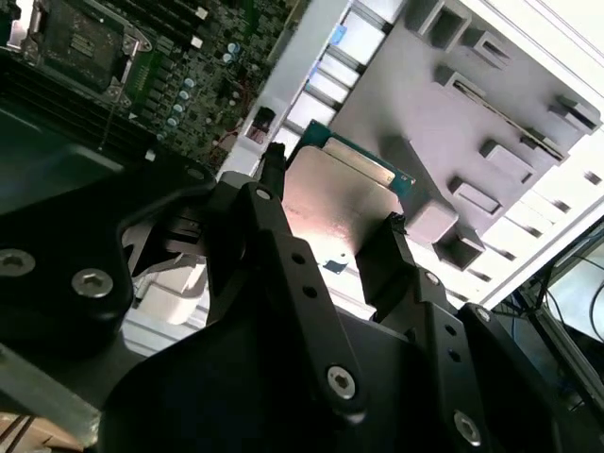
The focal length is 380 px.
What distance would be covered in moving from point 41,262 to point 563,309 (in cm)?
175.4

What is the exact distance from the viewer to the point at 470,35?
30.8 cm

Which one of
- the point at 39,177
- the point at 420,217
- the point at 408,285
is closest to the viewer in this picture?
the point at 408,285

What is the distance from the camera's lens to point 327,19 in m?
0.171

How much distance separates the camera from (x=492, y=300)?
483 millimetres

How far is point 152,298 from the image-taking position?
10.41 inches

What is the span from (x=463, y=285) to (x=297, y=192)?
1.325ft

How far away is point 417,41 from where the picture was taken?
0.322 metres

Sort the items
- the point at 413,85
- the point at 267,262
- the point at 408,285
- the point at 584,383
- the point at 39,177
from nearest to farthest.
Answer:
the point at 267,262, the point at 408,285, the point at 39,177, the point at 413,85, the point at 584,383

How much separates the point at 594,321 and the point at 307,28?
179.2cm

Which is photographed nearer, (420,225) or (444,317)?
(444,317)

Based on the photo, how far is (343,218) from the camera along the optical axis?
14.2 cm

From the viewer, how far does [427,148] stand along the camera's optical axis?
0.372 meters

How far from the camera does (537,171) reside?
0.379m

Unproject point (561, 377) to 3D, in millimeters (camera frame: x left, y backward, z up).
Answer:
(-1301, -1846, -760)

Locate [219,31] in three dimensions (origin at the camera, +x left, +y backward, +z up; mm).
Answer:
(67, -307, 160)

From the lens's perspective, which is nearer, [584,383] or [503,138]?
[503,138]

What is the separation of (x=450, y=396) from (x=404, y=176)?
9.9cm

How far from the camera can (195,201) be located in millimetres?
102

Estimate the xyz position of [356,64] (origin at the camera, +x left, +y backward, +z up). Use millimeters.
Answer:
(-51, -339, 146)

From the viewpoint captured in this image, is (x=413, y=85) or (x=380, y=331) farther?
(x=413, y=85)

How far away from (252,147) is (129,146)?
21.0 centimetres

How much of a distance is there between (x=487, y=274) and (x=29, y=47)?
527 mm
